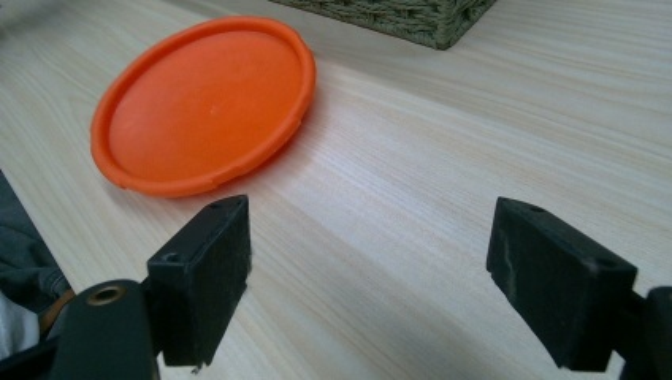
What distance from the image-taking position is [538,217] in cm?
8.2

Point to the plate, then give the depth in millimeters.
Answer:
[205,103], 235 millimeters

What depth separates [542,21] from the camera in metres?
0.220

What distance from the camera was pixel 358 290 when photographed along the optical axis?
0.150 m

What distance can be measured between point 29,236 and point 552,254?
438mm

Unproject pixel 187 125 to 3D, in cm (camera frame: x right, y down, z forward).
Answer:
(-9.7, -4.3, 22.6)

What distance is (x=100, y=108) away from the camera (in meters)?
0.228

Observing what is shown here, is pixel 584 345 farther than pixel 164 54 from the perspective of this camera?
No

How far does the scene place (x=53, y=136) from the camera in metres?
0.266

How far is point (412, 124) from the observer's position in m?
0.196

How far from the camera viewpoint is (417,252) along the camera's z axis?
0.154m

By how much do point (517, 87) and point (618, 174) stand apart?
70 mm

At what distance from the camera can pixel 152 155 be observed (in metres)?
0.213

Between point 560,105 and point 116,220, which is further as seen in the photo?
point 116,220

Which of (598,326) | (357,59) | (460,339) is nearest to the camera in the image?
(598,326)

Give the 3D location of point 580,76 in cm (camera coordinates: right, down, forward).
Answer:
(13.6, -6.3, 18.9)

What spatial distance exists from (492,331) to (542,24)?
0.197 metres

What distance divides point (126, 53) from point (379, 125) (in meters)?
0.265
